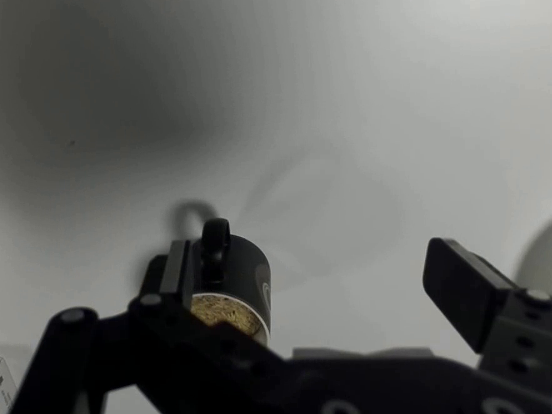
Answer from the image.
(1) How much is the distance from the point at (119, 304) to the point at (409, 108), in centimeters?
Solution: 34 centimeters
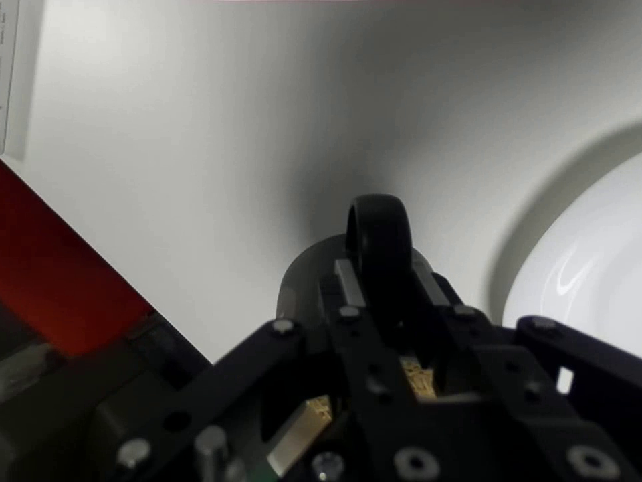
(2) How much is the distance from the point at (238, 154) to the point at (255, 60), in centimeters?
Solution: 8 centimeters
